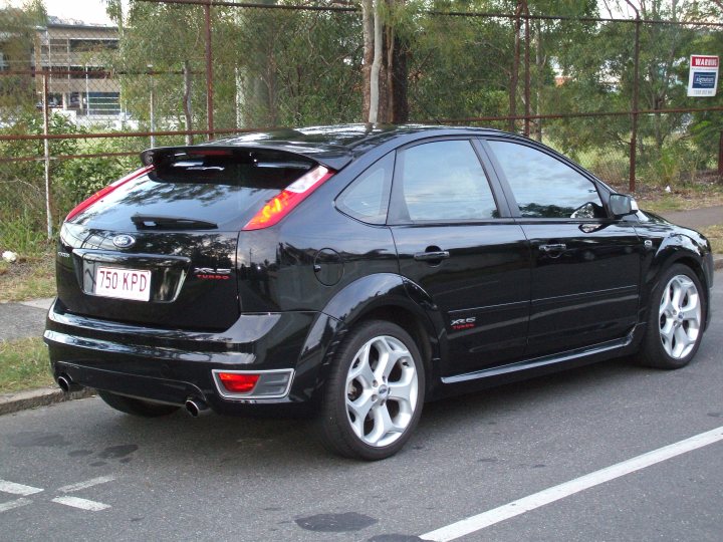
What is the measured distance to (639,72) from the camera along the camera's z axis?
17.8m

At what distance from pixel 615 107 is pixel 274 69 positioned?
7.31 metres

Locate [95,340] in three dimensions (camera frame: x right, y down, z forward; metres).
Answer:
(-1.25, 0.33, 5.05)

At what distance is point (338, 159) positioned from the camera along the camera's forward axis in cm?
514

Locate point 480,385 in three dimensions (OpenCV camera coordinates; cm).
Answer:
(63, 61, 570)

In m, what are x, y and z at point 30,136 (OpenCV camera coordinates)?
(-3.14, -1.28, 10.17)

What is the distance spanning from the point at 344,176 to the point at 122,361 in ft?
4.43

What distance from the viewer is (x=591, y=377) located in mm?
6867

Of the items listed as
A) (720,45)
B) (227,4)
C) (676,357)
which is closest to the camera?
(676,357)

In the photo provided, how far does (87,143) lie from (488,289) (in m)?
7.78

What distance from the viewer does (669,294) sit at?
6.94m

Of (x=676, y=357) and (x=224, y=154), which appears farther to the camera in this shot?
(x=676, y=357)

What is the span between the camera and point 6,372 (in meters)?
6.47

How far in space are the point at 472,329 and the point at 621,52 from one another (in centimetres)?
1302

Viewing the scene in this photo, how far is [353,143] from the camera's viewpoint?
5379mm

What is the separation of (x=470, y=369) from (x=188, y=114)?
718cm

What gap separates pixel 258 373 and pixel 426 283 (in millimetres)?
1056

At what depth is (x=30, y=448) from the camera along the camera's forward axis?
5.50m

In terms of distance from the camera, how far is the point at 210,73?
36.8 ft

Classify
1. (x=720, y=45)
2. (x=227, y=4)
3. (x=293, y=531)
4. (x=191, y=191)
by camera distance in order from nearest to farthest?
(x=293, y=531) < (x=191, y=191) < (x=227, y=4) < (x=720, y=45)

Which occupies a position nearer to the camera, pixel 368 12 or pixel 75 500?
pixel 75 500

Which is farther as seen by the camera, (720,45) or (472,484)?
(720,45)

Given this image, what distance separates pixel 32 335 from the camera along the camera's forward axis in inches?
297
